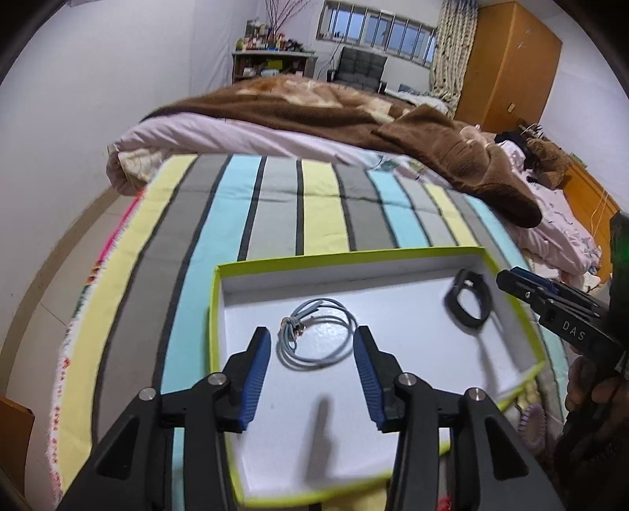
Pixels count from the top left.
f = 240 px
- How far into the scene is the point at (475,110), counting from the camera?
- approx. 1.348 meters
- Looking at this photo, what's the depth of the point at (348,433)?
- approx. 0.127 meters
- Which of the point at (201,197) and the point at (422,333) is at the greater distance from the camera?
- the point at (201,197)
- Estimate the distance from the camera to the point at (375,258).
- approx. 0.193 meters
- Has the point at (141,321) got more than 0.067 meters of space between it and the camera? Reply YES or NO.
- YES
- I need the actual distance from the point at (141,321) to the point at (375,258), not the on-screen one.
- approx. 0.194 meters
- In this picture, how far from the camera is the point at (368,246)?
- approx. 0.238 meters
